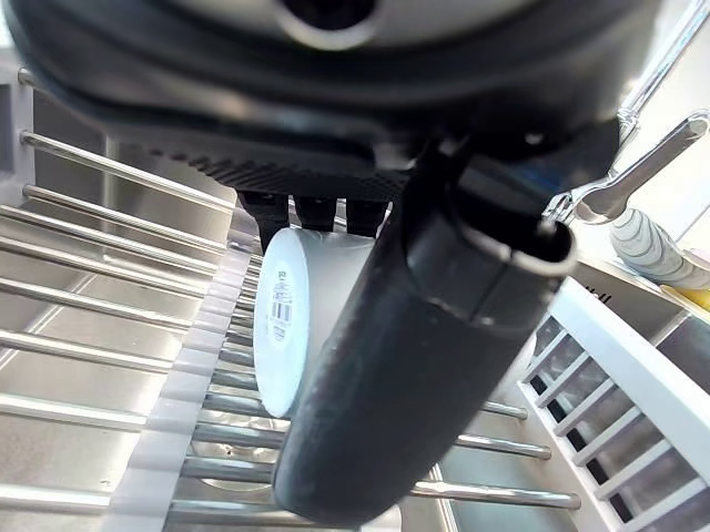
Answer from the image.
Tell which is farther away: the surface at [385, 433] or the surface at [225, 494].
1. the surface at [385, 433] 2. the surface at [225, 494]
2
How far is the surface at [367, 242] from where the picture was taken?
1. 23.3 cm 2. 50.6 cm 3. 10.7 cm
3
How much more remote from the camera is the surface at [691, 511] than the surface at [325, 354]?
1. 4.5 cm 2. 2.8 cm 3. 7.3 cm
3
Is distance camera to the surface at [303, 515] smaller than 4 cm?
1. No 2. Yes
1
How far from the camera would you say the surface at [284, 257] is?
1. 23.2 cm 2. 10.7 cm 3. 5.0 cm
2
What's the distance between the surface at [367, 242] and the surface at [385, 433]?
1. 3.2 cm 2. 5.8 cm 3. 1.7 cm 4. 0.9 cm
2
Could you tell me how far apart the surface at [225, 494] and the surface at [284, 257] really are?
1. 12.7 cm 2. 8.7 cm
2
